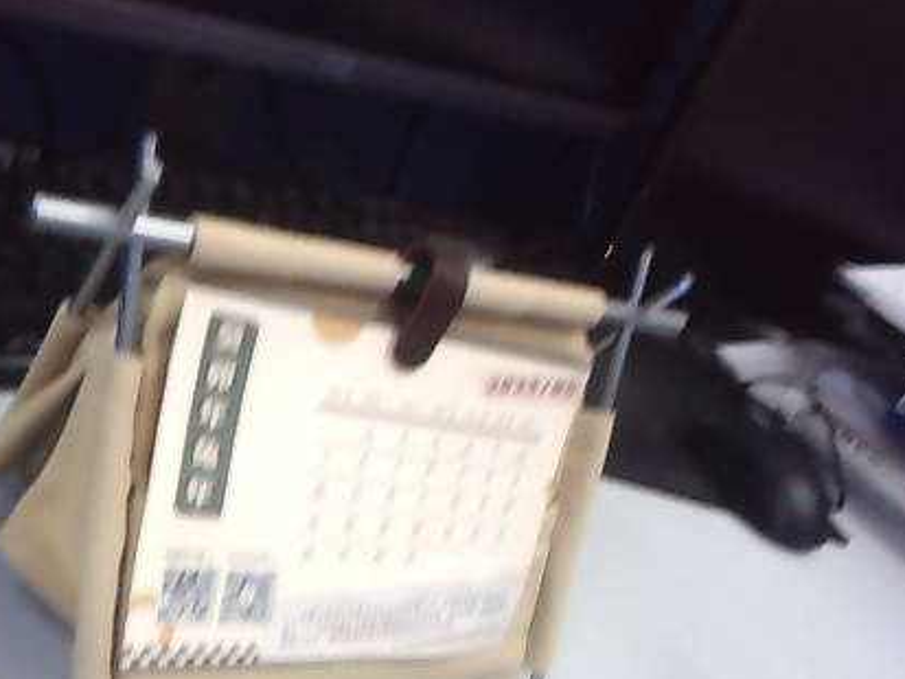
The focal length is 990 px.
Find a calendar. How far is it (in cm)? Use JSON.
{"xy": [345, 509], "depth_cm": 32.3}
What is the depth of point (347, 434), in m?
0.315
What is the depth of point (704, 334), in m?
0.822
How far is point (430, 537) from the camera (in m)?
0.346
